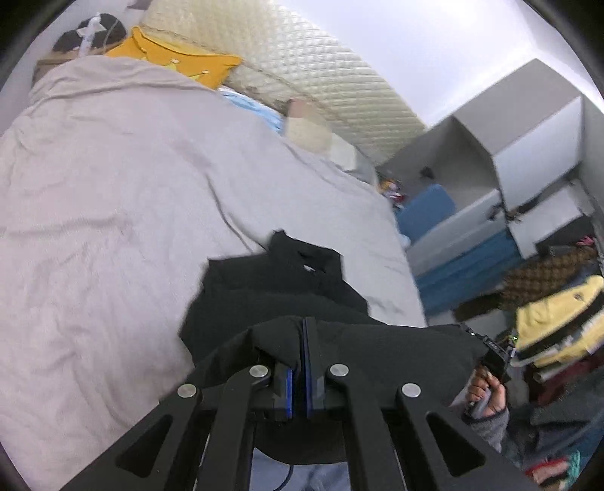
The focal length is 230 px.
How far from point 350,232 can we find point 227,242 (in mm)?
511

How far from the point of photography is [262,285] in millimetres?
442

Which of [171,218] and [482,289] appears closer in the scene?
[171,218]

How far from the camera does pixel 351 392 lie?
0.217 feet

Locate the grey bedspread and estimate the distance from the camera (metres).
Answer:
(113, 189), 0.353 metres

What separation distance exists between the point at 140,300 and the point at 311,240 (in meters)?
0.484

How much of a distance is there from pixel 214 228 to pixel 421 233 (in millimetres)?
1378

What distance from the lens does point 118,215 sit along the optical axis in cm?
34.6

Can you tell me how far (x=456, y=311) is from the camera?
4.010ft

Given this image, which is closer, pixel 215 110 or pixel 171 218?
pixel 171 218

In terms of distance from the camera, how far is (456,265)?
5.962 ft

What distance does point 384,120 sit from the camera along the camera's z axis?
109.1 centimetres

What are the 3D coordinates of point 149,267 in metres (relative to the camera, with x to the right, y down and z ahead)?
(-0.266, 0.008, 0.356)

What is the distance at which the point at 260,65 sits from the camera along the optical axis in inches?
30.91

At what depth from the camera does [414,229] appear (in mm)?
1347

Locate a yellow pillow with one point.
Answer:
(177, 60)

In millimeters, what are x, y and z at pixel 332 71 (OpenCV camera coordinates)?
(168, -944, 839)

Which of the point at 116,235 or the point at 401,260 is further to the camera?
the point at 401,260

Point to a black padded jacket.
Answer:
[272,298]

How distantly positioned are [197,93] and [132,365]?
0.844 m

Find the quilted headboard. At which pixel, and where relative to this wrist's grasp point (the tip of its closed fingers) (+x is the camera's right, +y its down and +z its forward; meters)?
(302,68), offset (0.023, -0.972, 0.693)
